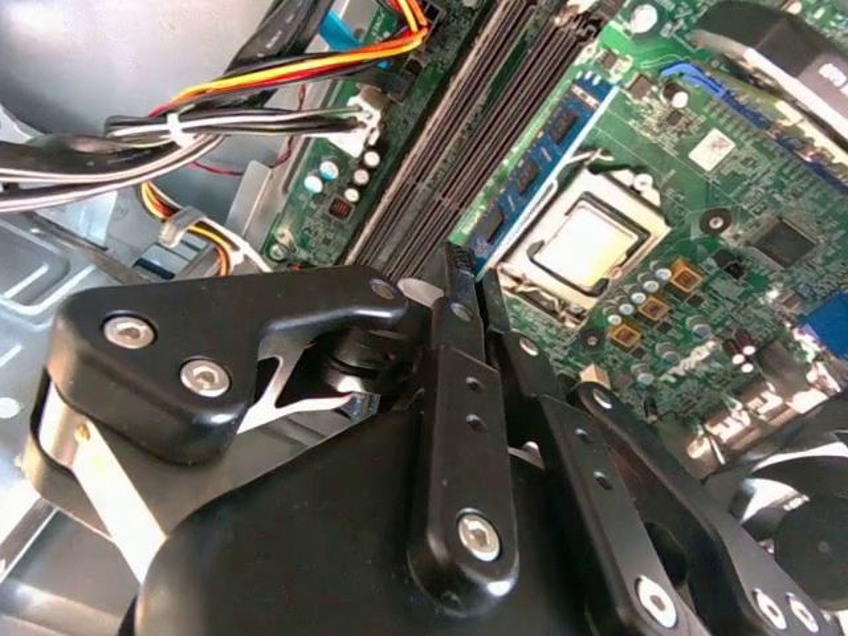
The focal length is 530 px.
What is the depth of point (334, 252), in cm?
24.4
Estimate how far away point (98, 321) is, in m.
0.073
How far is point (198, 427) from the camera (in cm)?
6.9
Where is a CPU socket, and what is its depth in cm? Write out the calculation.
Pixel: (599, 228)
Edge pixels: (530, 300), (635, 190)
Span in the image = √((635 - 530)² + (300 - 190)²) = 152 px
True span ≈ 6.5 cm
Depth = focal length · true span / span in the image = 530 · 6.5 / 152 = 22.7 cm
